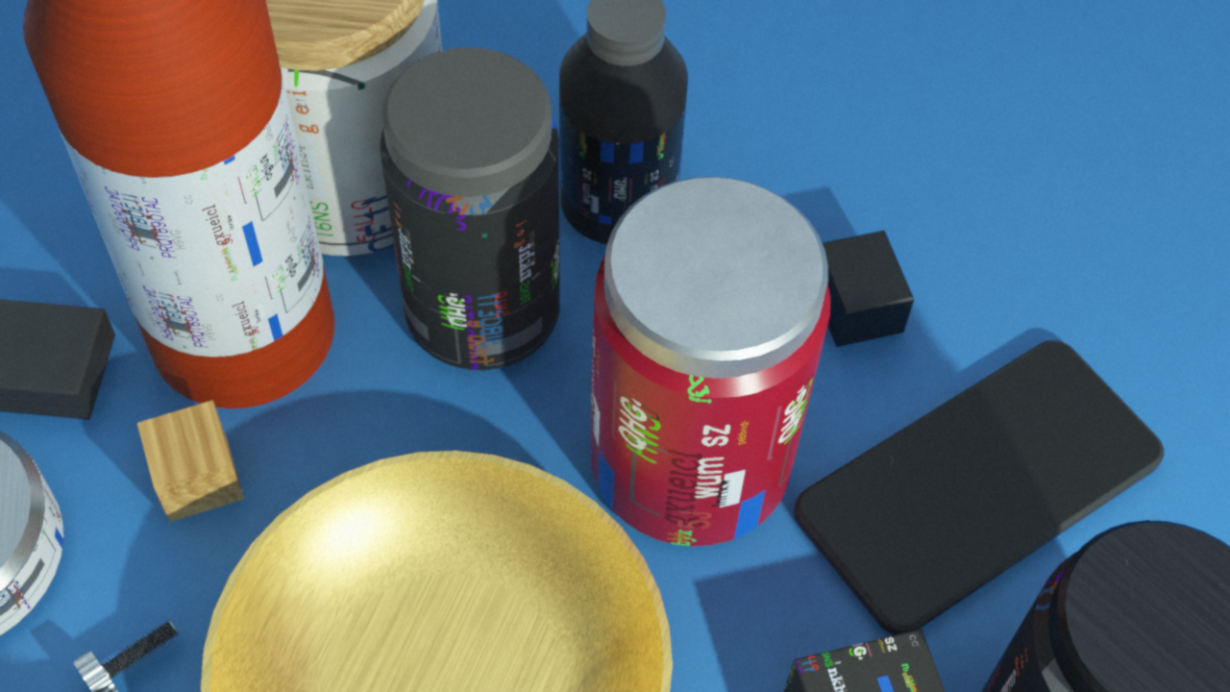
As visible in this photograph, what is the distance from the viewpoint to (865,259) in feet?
2.227

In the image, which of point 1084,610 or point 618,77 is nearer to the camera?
point 1084,610

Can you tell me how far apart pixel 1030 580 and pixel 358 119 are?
310mm

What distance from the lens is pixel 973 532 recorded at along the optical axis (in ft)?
2.081

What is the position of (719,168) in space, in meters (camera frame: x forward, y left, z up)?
(0.736, -0.046, 0.079)

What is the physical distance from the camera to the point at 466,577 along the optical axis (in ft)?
2.047

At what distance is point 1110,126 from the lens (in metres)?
0.754

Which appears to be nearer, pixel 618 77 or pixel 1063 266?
pixel 618 77

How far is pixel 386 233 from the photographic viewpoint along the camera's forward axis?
69.2 centimetres

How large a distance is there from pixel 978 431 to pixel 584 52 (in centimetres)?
21.5

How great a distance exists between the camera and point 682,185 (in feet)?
1.827

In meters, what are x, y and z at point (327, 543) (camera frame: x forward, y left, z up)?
(0.614, 0.107, -0.073)

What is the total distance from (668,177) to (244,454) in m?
0.205

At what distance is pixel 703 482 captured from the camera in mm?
587

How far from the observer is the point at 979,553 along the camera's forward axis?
2.066 feet

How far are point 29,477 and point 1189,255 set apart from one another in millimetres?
484

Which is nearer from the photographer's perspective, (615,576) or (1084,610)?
(1084,610)
